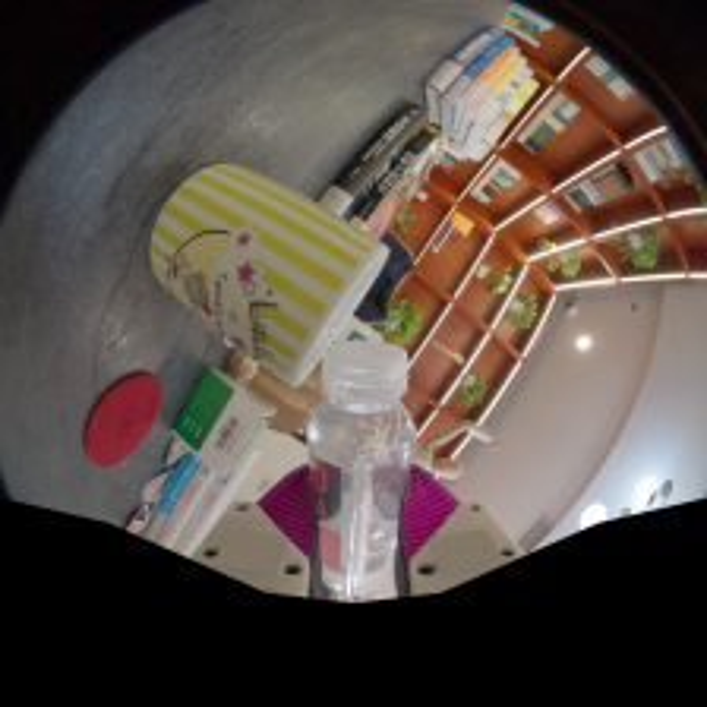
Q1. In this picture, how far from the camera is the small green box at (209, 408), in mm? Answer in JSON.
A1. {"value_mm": 231}

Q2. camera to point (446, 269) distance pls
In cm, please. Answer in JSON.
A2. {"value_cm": 221.8}

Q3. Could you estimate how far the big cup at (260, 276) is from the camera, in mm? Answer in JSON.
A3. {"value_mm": 85}

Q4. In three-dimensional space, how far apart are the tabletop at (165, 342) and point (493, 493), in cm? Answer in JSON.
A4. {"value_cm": 223.4}

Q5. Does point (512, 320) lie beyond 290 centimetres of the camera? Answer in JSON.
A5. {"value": false}

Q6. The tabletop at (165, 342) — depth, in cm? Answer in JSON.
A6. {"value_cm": 15.3}

